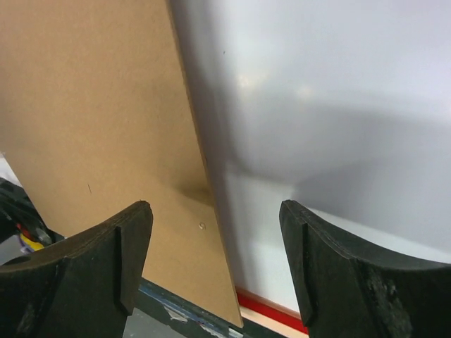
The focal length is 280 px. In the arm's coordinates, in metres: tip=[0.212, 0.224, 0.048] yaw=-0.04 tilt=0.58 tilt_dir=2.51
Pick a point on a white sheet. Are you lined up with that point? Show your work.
White sheet: pixel (331, 105)
Going straight down, the gripper lands at: (241, 178)
Gap right in the image ~ 0.045 m
Gap up in the image ~ 0.054 m
Image right, in the arm's axes = (cos(yaw), sin(yaw)) = (cos(-0.04), sin(-0.04)) = (0.999, -0.040)
Image up, in the arm's axes = (-sin(yaw), cos(yaw)) = (0.040, 0.999)
Move = gap right * image right + gap up * image up = 0.045 * (0.999, -0.040) + 0.054 * (0.040, 0.999) = (0.047, 0.052) m
Goal = tip + move = (0.212, 0.224) + (0.047, 0.052) = (0.259, 0.276) m
Length of the move = sqrt(0.047**2 + 0.052**2) = 0.070 m
Lined up (within 0.02 m)? 0.070 >= 0.02, so no
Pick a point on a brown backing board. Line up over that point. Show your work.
Brown backing board: pixel (92, 105)
Going straight down, the gripper lands at: (241, 178)
Gap right in the image ~ -0.107 m
Gap up in the image ~ 0.036 m
Image right, in the arm's axes = (cos(yaw), sin(yaw)) = (cos(-0.04), sin(-0.04)) = (0.999, -0.040)
Image up, in the arm's axes = (-sin(yaw), cos(yaw)) = (0.040, 0.999)
Move = gap right * image right + gap up * image up = -0.107 * (0.999, -0.040) + 0.036 * (0.040, 0.999) = (-0.105, 0.040) m
Goal = tip + move = (0.212, 0.224) + (-0.105, 0.040) = (0.107, 0.264) m
Length of the move = sqrt((-0.105)**2 + 0.040**2) = 0.112 m
Lined up before the move (within 0.02 m)? 0.112 >= 0.02, so no
